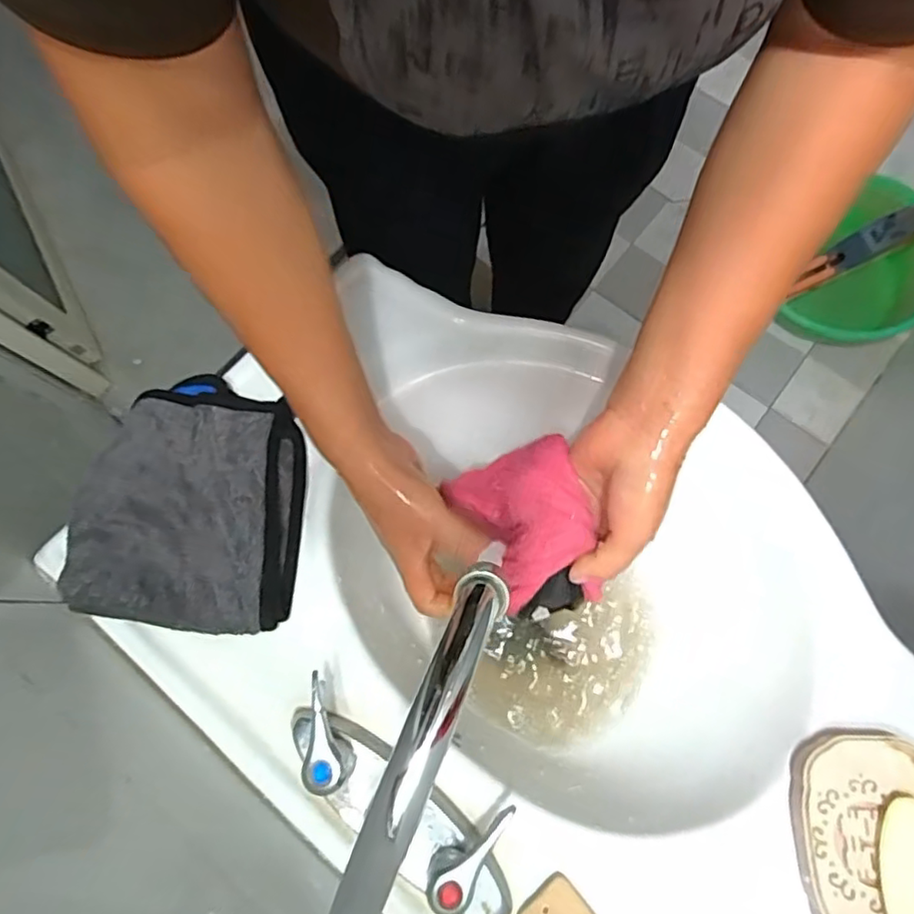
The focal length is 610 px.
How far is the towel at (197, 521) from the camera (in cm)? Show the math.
Edges: (198, 375), (198, 634)
Real size ≈ 18.9 cm
Size in the image = 634 - 375 = 259 px
Depth = focal length · real size / size in the image = 610 · 18.9 / 259 = 44.5 cm
